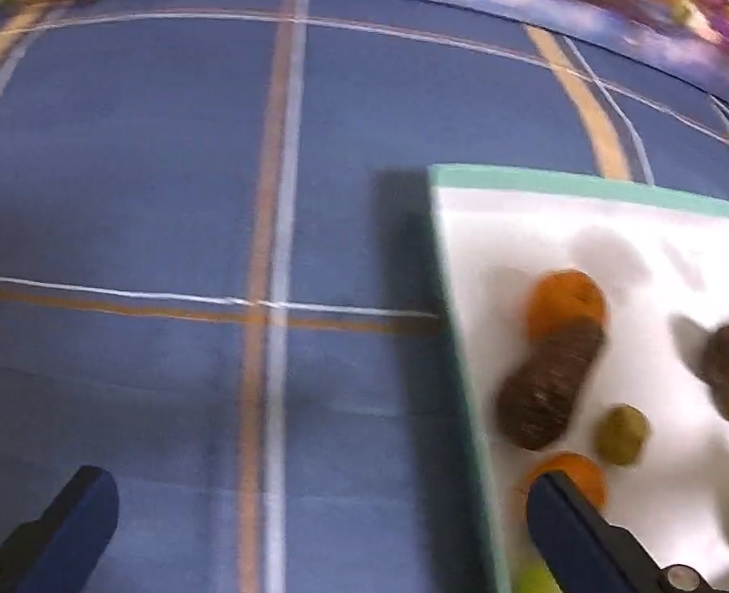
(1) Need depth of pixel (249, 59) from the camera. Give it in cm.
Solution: 27.2cm
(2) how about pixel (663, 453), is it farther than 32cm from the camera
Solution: No
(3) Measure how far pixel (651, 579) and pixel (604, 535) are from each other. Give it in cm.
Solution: 1.4cm
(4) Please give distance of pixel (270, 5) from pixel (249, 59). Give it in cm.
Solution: 7.9cm
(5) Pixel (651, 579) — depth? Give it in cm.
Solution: 6.3cm
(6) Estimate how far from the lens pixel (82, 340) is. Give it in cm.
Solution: 17.4cm
